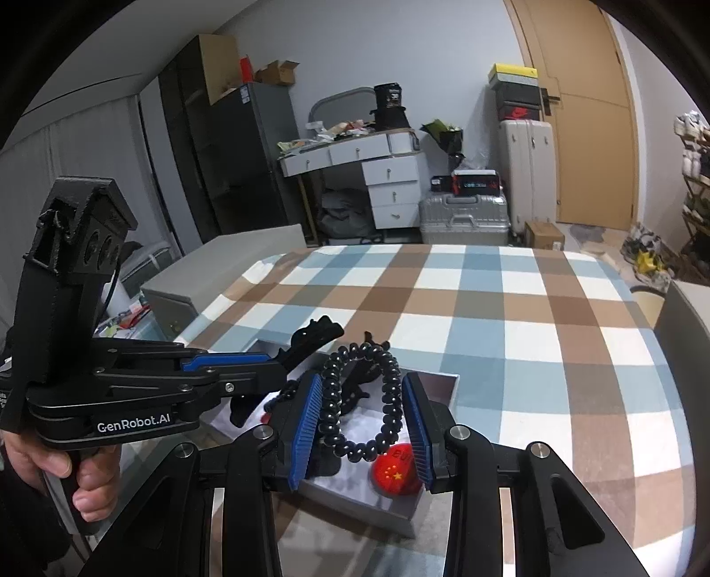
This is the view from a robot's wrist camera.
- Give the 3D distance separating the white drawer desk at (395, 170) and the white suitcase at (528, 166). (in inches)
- 30.9 inches.
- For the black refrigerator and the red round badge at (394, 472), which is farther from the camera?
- The black refrigerator.
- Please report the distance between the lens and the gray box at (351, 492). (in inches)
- 6.5 inches.
